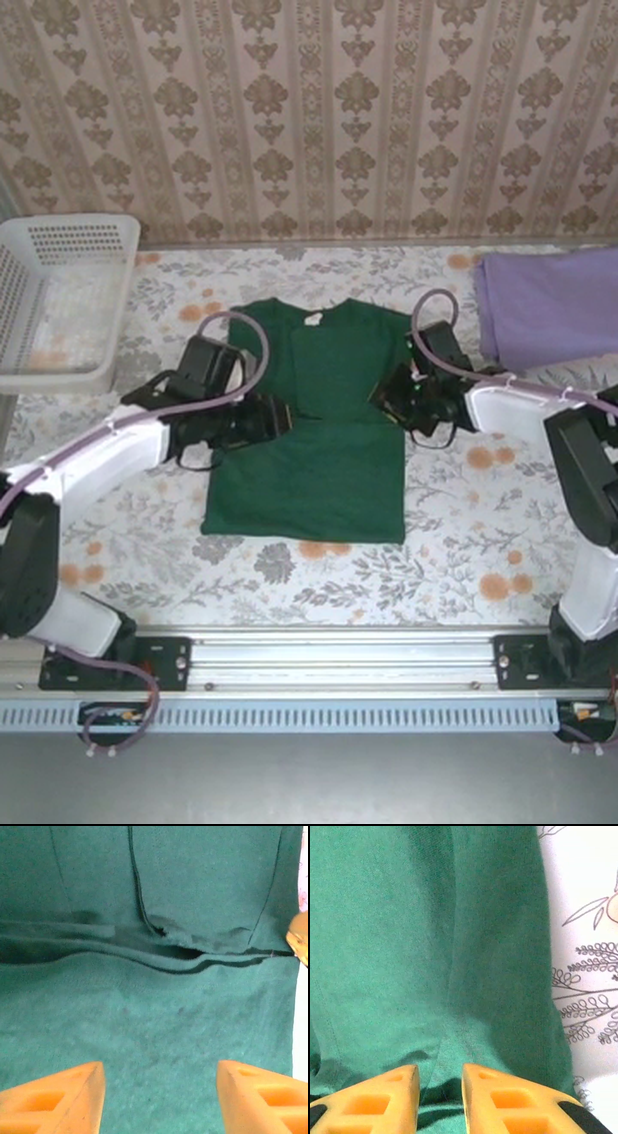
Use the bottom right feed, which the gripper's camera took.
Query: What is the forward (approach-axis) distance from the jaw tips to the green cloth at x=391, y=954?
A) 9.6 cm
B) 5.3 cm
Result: B
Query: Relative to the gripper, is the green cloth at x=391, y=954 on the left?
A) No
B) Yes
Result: B
